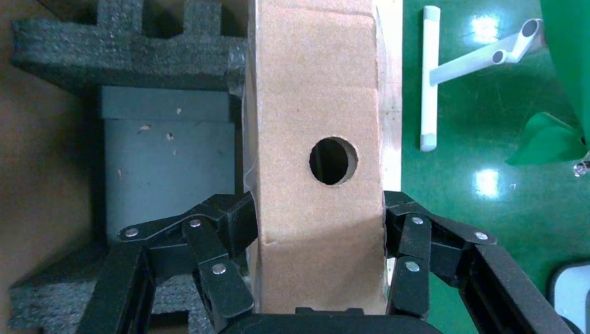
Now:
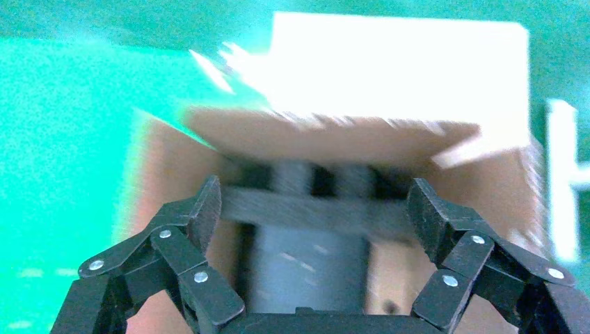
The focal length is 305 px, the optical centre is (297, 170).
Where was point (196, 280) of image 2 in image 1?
on the gripper
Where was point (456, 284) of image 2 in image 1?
on the gripper
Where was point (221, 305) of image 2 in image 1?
on the gripper
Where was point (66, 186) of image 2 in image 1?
out of view
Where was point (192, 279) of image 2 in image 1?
on the gripper
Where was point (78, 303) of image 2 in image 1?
on the gripper
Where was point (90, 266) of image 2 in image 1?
on the gripper
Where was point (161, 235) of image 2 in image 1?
on the gripper
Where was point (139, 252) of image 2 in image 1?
on the gripper
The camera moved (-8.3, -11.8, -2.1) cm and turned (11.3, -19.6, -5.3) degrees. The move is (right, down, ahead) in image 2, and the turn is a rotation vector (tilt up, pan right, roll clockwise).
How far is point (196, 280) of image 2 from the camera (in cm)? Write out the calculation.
Same point in image 1: it moves with the camera, so can't triangulate
Depth by eye ≈ 8.2 cm
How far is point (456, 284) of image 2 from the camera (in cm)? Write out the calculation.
Same point in image 1: it moves with the camera, so can't triangulate
Depth by eye ≈ 8.1 cm
